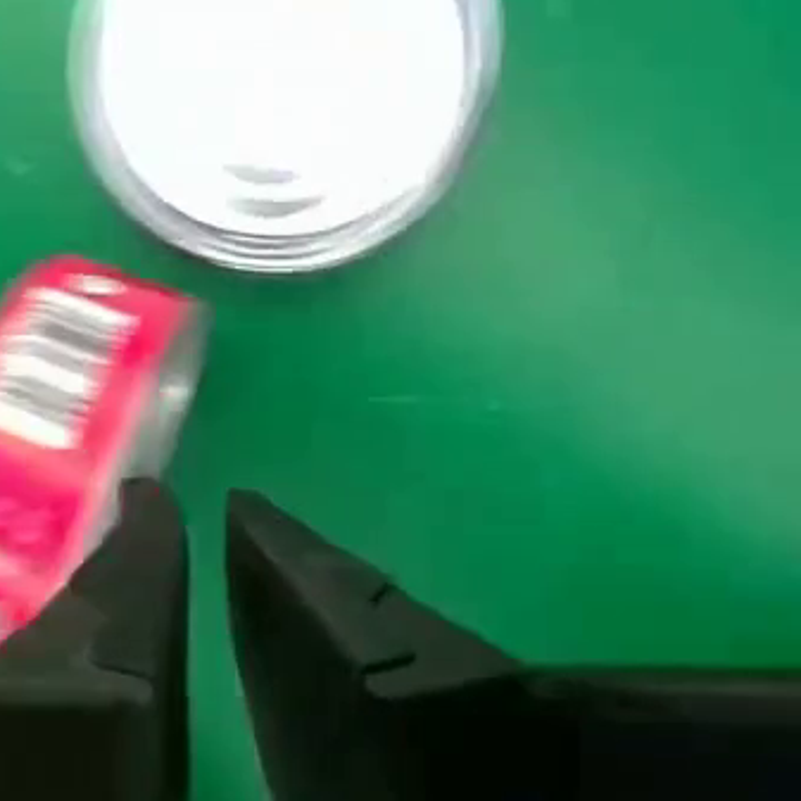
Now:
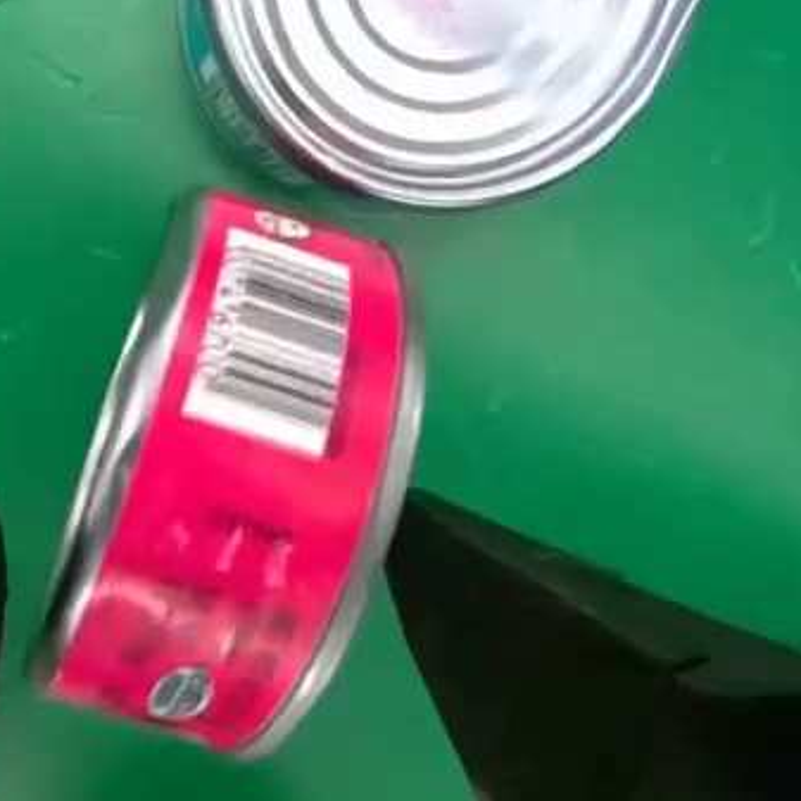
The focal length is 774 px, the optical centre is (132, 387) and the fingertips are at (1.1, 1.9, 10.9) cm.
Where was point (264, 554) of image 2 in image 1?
[28, 518]
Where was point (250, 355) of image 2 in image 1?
[26, 377]
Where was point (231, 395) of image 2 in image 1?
[4, 405]
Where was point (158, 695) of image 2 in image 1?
out of view
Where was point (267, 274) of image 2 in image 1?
[54, 321]
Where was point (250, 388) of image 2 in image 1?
[16, 400]
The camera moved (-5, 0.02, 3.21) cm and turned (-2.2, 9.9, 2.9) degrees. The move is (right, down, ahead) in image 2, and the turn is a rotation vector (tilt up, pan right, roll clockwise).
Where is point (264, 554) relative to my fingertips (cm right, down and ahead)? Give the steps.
In image 1: (28, 518)
Lens distortion: small
With the camera's turn undone = (28, 518) rotated by (2.2, -9.9, -2.9) degrees = (-105, 501)
Disparity in x = -105 - 264 = -369 px
Pixels from centre = -105 - 132 = -237 px
Depth = (focal length * move right - pixels from centre * move ahead) / disparity = (774 * (-5) - (-237) * 3.21) / (-369) = (-3870 - (-760.77)) / (-369) = -3109.23 / (-369) = 8.4 cm
Right of the camera = (x - centre x) * depth / focal length = (264 - 132) * 8.4 / 774 = 1.4 cm
Down from the camera = (y - centre y) * depth / focal length = (554 - 387) * 8.4 / 774 = 1.8 cm
From the fingertips = (right, down, depth) - fingertips = (1.4, 1.8, 8.4) - (1.1, 1.9, 10.9) = (0.3, -0.1, -2.5) cm
Would the fingertips close on that exact spot? yes
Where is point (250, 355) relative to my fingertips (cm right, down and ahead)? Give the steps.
In image 1: (26, 377)
Lens distortion: small
With the camera's turn undone = (26, 377) rotated by (2.2, -9.9, -2.9) degrees = (-116, 355)
Disparity in x = -116 - 250 = -366 px
Pixels from centre = -116 - 132 = -248 px
Depth = (focal length * move right - pixels from centre * move ahead) / disparity = (774 * (-5) - (-248) * 3.21) / (-366) = (-3870 - (-796.08)) / (-366) = -3073.92 / (-366) = 8.4 cm
Right of the camera = (x - centre x) * depth / focal length = (250 - 132) * 8.4 / 774 = 1.3 cm
Down from the camera = (y - centre y) * depth / focal length = (355 - 387) * 8.4 / 774 = -0.3 cm
From the fingertips = (right, down, depth) - fingertips = (1.3, -0.3, 8.4) - (1.1, 1.9, 10.9) = (0.2, -2.2, -2.5) cm
Would the fingertips close on that exact spot? no
